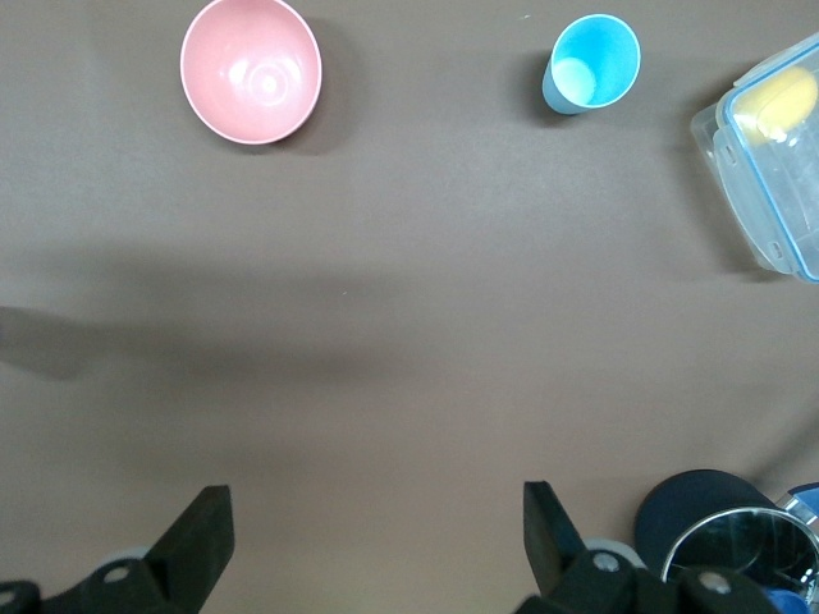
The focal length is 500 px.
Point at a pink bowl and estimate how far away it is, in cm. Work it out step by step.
Location: (252, 72)
Endpoints: (181, 72), (321, 72)
Size in pixels = 321 - 181 = 140 px
Real size: about 13.2 cm
Distance = focal length * real size / size in pixels = 500 * 13.2 / 140 = 47.1 cm
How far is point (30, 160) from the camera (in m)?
0.529
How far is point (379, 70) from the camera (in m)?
0.503
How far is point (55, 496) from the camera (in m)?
0.605
